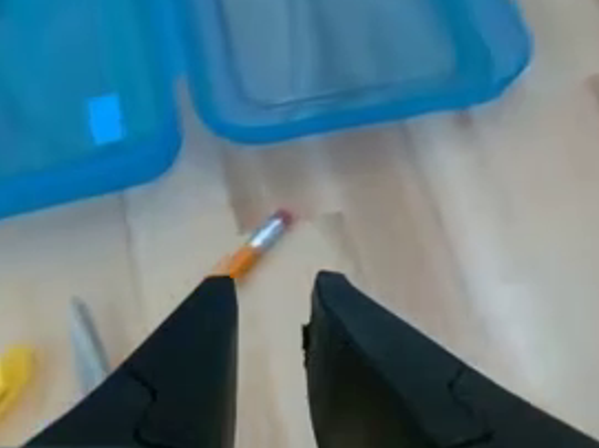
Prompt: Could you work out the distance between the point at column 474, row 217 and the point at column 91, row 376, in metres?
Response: 0.161 metres.

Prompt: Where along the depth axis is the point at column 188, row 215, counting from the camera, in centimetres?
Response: 29.7 centimetres.

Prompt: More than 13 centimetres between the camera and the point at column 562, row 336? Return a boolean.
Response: True

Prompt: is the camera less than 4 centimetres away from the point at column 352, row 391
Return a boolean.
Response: False

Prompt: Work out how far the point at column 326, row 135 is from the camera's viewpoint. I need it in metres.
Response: 0.307 metres.

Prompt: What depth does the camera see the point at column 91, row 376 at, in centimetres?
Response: 27.3 centimetres.

